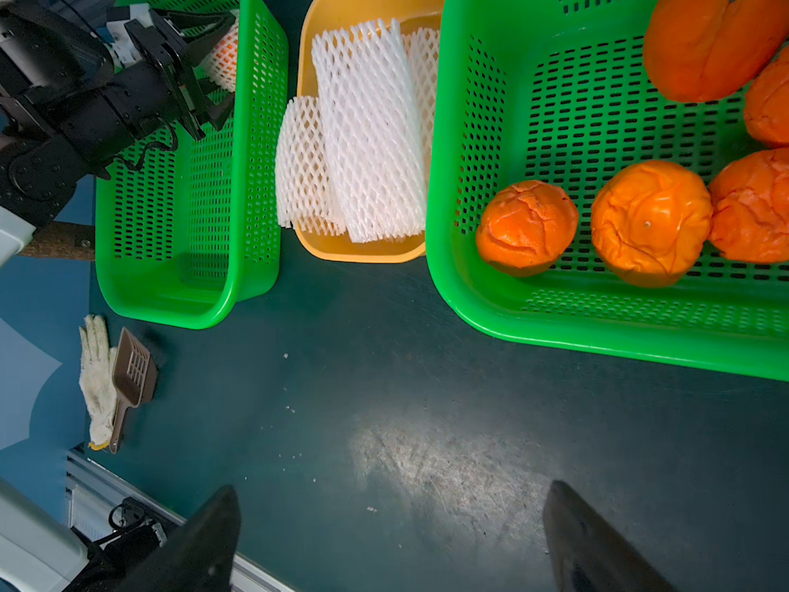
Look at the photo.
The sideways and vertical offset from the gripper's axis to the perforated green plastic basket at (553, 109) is 14 cm right and 9 cm up.
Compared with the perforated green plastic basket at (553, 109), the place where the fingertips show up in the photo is lower.
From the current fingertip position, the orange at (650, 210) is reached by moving 17 cm right, 4 cm up and 17 cm forward.
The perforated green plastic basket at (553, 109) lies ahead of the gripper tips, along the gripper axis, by 28 cm.
